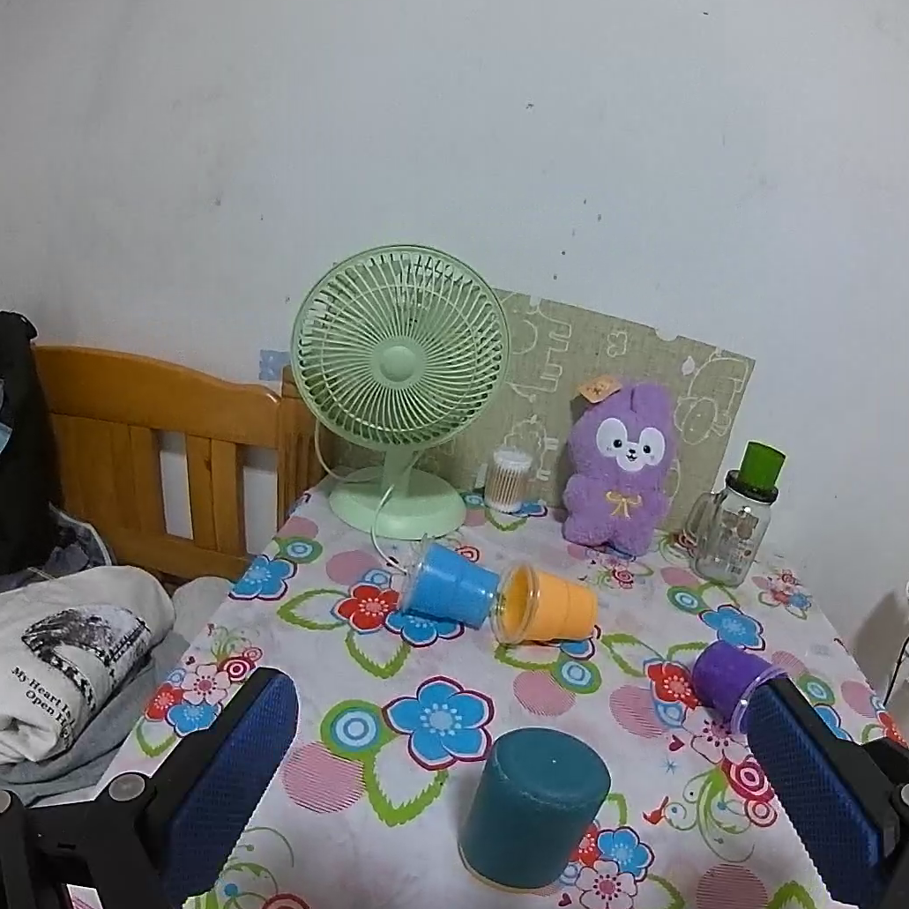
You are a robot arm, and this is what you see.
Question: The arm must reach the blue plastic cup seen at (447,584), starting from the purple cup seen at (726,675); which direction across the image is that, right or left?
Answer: left

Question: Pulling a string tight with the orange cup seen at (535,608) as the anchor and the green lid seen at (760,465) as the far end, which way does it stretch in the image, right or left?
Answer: right

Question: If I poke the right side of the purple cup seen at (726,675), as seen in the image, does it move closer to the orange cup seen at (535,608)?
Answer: yes

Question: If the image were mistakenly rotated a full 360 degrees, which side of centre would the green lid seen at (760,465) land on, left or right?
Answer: right

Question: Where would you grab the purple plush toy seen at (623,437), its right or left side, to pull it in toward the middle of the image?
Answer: left

